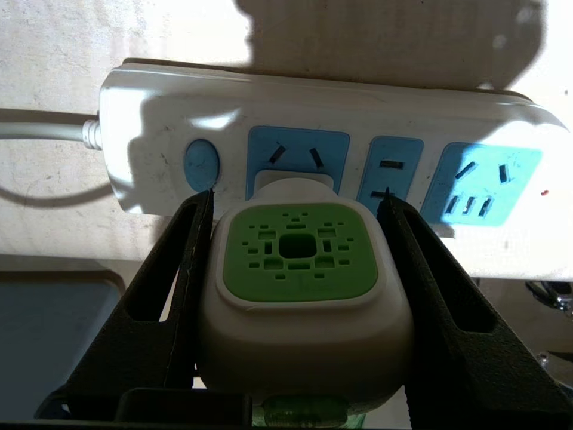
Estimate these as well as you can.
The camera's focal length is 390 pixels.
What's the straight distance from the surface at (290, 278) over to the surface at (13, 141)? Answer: 6.1 in.
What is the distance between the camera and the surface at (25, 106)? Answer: 6.2 in.
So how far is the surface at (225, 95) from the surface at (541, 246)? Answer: 7.0 in.
